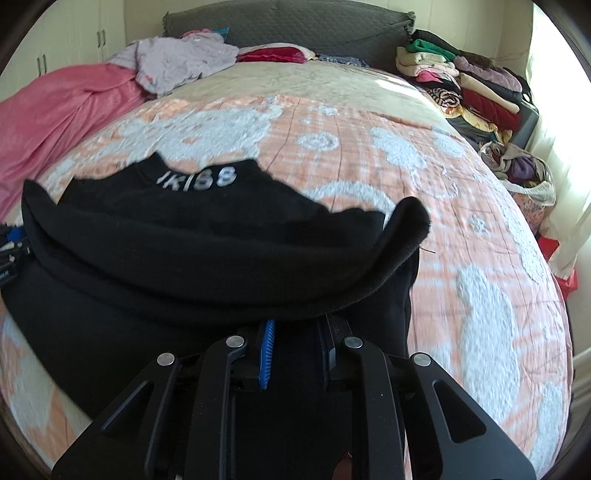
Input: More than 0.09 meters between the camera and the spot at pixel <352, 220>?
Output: Yep.
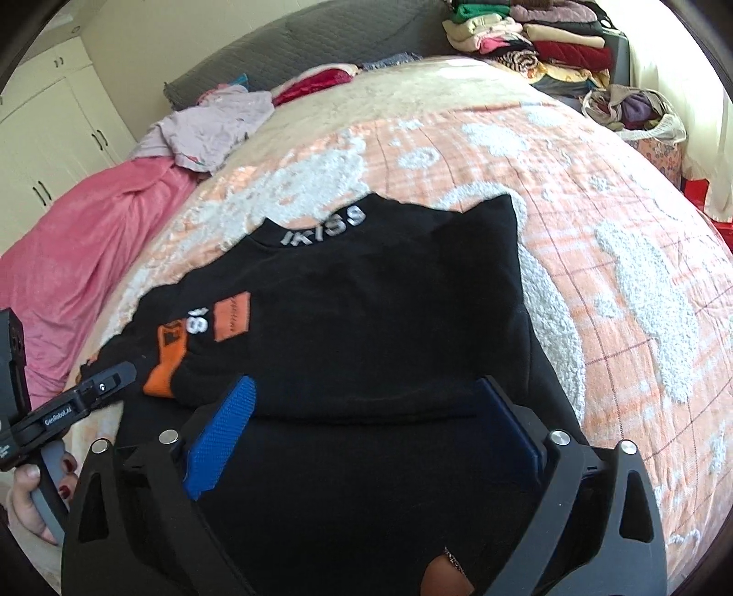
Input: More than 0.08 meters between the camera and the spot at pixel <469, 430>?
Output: Yep.
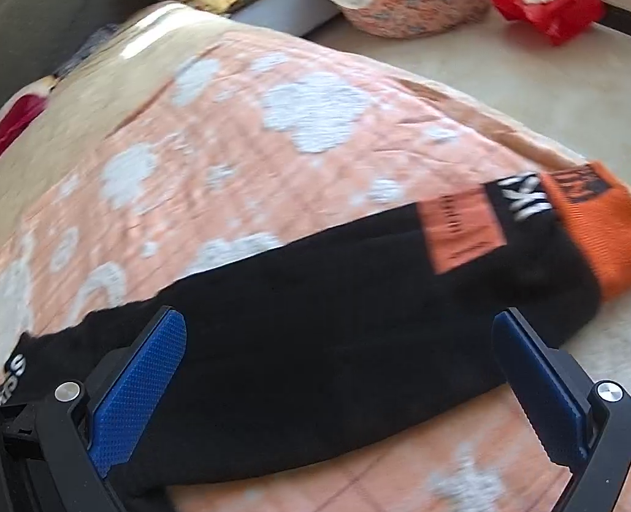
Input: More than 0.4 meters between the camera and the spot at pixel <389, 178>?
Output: Nope.
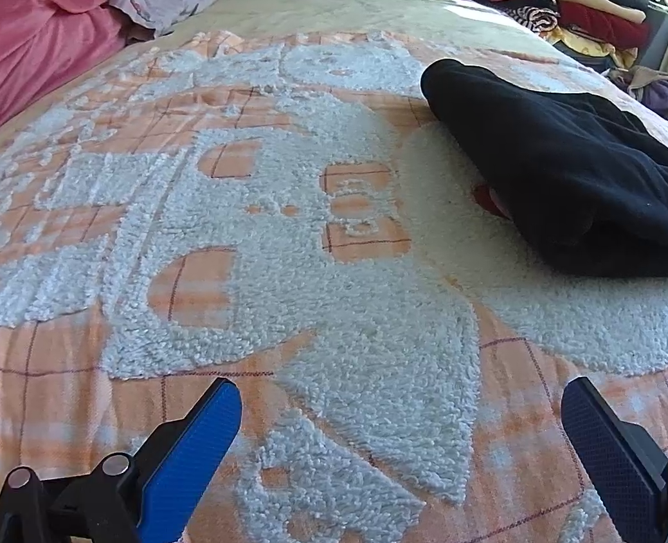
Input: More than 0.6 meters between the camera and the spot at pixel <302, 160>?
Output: Nope.
